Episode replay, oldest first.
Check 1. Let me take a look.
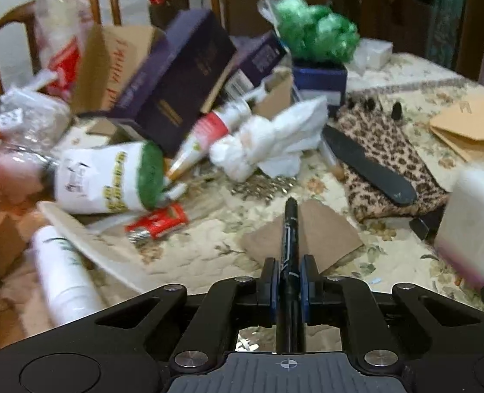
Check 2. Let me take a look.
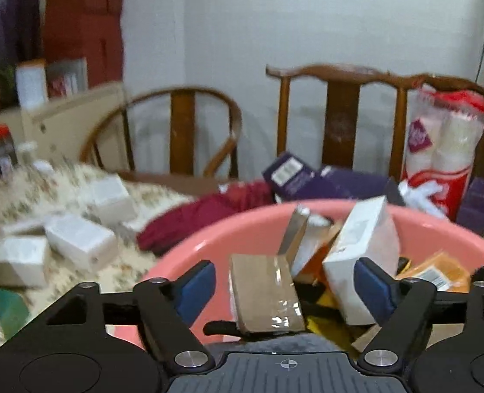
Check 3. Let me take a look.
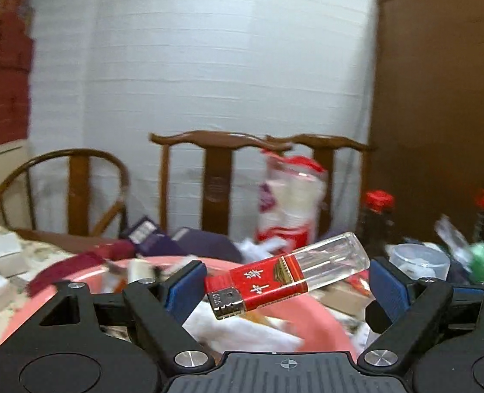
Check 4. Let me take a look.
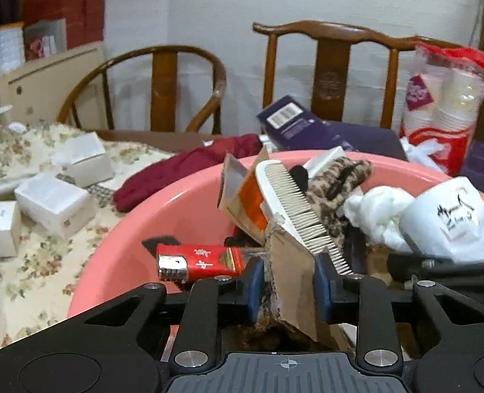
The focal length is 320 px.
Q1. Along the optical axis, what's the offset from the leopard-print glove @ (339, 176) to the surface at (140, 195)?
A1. 19.2 cm

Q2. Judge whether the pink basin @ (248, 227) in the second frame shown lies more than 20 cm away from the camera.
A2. yep

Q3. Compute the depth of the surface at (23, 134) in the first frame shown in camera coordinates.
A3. 29.9 cm

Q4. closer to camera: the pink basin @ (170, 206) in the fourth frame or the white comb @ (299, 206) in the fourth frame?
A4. the white comb

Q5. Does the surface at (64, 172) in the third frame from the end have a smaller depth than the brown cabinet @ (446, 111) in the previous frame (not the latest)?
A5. yep

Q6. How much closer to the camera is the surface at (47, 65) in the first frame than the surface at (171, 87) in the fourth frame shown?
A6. 86.8 cm

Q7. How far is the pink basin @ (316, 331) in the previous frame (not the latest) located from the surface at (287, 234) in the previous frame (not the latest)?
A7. 30.3 cm

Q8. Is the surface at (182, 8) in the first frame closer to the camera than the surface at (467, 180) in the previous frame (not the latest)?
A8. yep

